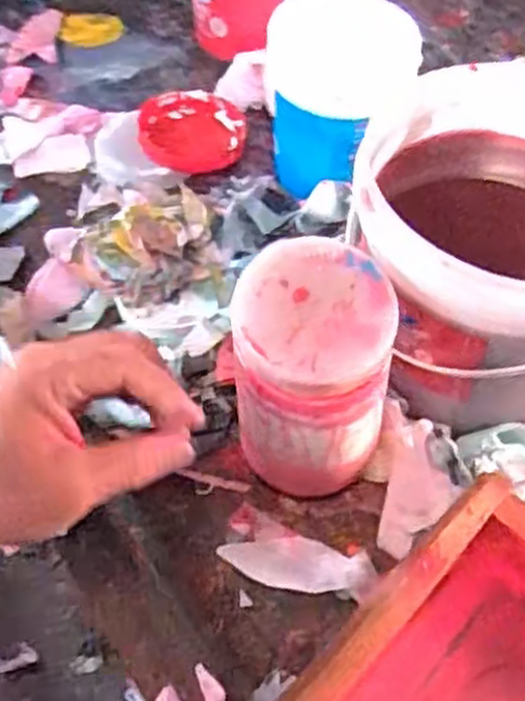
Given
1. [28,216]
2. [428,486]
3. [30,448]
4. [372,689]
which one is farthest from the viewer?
[28,216]

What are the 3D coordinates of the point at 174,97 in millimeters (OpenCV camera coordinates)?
(-80, -234, 747)

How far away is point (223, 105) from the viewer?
74.8 cm

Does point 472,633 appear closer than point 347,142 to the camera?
Yes

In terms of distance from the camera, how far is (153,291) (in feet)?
2.022

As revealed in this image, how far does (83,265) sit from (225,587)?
0.263 metres

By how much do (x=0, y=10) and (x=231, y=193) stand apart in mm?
368

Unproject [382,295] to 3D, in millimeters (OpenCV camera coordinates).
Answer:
(68, -31, 450)

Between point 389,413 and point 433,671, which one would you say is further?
point 389,413

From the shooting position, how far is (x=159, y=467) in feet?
1.391

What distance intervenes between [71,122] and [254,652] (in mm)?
490

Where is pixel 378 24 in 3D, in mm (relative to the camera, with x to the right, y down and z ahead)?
(96, -271, 657)

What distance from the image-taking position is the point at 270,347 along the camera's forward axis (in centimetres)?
43.2

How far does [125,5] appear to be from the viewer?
0.870 metres

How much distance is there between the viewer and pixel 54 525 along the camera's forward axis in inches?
15.93

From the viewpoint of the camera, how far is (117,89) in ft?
2.575

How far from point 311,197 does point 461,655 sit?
37.0 cm

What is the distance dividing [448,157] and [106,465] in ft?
1.094

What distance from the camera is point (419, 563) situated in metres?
0.453

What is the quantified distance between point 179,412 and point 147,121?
39.2cm

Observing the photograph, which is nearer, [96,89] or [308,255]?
[308,255]

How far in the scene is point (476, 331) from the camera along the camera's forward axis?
46.7cm

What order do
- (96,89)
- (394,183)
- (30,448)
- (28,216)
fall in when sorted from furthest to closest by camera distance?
(96,89), (28,216), (394,183), (30,448)
